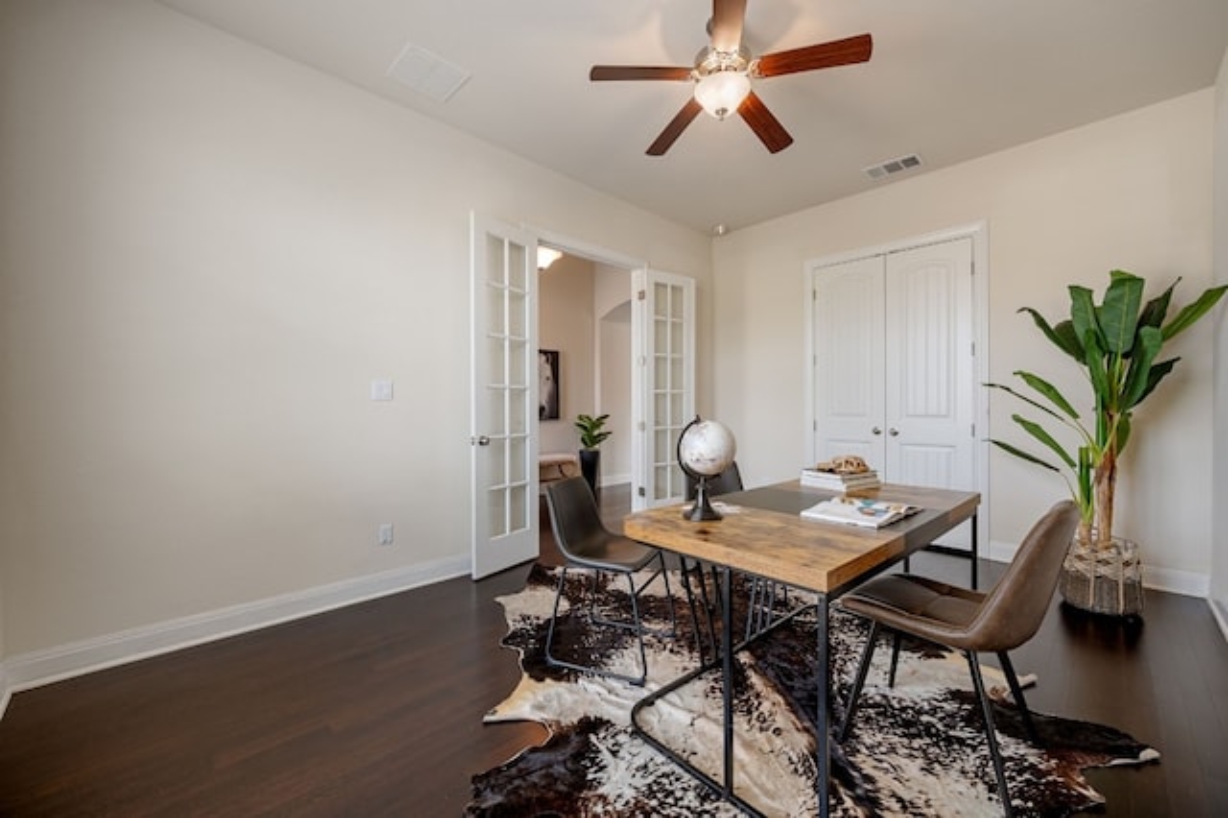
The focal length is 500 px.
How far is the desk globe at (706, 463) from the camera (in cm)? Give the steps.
Edges: (713, 419), (690, 520)
True size ≈ 34.2 cm
Size in pixels = √((713 − 690)² + (520 − 419)²) = 104 px
Depth = focal length × true size ÷ size in pixels = 500 × 34.2 ÷ 104 = 164.4 cm
